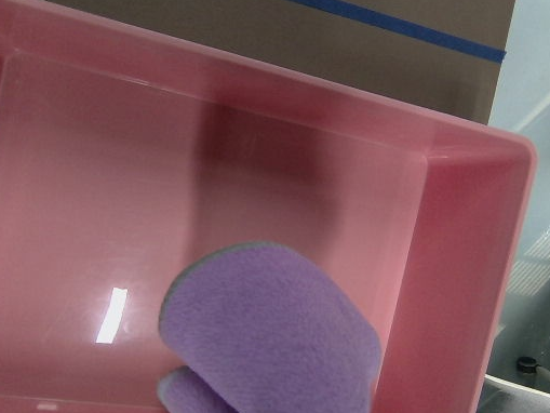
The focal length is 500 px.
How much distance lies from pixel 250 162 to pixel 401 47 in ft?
0.47

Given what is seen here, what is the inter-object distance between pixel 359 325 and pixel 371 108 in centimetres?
13.1

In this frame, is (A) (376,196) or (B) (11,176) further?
(A) (376,196)

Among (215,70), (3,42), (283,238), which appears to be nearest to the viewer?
(215,70)

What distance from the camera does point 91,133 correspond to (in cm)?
32.9

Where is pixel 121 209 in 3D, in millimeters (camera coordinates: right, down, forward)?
(-103, 2, 338)

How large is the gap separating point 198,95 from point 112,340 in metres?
0.18

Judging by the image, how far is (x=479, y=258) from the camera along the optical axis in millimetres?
327

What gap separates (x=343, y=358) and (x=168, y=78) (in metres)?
0.21

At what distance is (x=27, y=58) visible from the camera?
1.032ft

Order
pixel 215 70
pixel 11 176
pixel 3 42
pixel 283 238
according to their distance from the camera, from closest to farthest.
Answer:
1. pixel 215 70
2. pixel 3 42
3. pixel 11 176
4. pixel 283 238

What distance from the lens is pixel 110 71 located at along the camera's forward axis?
1.071 ft

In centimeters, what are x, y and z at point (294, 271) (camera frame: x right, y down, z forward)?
(0.8, 2.7, 20.7)

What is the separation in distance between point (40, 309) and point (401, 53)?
0.31 m

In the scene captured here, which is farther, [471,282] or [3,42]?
[471,282]

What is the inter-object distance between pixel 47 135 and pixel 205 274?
182 mm

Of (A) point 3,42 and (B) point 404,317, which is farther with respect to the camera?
(B) point 404,317

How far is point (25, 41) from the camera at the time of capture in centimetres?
29.0

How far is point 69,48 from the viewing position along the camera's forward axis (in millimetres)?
288

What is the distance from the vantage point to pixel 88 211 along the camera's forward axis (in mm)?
333

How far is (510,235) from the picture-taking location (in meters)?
0.31

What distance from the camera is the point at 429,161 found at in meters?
0.39

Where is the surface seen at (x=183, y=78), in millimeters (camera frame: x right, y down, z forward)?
(-55, -77, 303)
